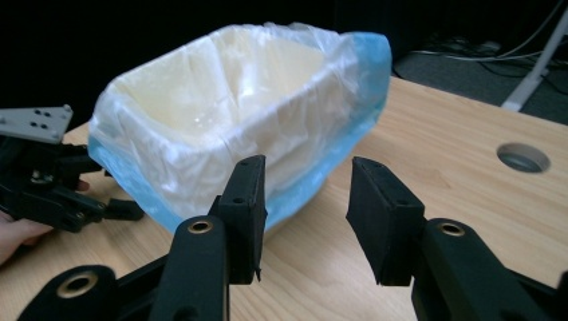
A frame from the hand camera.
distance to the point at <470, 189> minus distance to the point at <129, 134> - 8.9 centimeters.
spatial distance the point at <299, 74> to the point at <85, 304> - 25.7 centimeters.
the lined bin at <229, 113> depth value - 33.4 centimeters.
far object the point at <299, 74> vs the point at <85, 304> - The point at <299, 74>.
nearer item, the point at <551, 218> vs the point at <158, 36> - The point at <551, 218>.
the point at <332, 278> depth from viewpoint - 25.6 centimeters.
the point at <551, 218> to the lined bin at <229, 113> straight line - 33.9 centimeters.
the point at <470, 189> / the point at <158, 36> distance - 110.0 centimeters.
